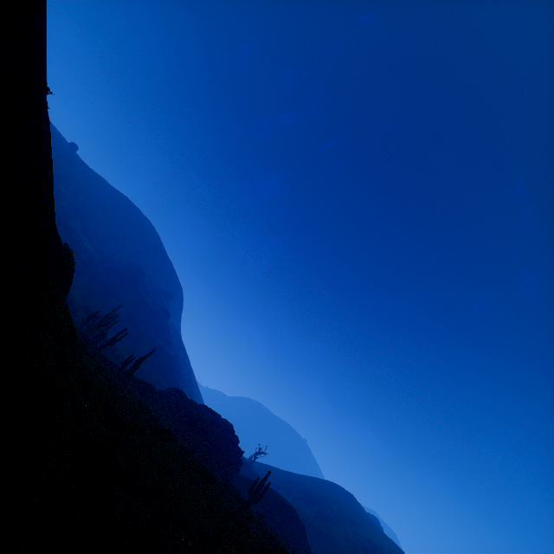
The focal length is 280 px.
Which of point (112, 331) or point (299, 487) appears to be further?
point (299, 487)

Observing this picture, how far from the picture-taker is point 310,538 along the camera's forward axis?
5488cm

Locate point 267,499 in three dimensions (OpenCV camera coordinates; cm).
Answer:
(-128, 3116, 3888)

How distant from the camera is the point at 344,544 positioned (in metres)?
57.7

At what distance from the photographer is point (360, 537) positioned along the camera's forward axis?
62906 millimetres

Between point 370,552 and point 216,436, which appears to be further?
point 370,552

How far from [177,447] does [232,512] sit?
614 centimetres

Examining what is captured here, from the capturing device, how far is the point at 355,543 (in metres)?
60.2

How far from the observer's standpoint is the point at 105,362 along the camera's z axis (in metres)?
25.9

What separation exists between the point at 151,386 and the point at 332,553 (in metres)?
52.2

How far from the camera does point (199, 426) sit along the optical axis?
32.4 meters

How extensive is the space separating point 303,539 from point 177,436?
88.8ft

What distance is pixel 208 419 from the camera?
111 ft

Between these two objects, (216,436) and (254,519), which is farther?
(216,436)

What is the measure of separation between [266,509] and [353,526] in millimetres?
45718

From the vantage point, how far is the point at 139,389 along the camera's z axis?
32.0 m

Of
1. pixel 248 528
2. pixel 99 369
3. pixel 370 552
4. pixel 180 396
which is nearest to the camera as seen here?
pixel 248 528

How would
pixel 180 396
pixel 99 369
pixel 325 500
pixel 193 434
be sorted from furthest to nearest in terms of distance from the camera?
pixel 325 500 → pixel 180 396 → pixel 193 434 → pixel 99 369

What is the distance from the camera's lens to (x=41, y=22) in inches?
202

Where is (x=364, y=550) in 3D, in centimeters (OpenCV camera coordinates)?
(1892, 5900, 5966)

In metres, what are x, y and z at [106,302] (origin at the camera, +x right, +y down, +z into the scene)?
(-39.65, 5.92, 64.25)

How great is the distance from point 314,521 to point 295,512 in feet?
91.9

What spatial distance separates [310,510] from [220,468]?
45822 millimetres
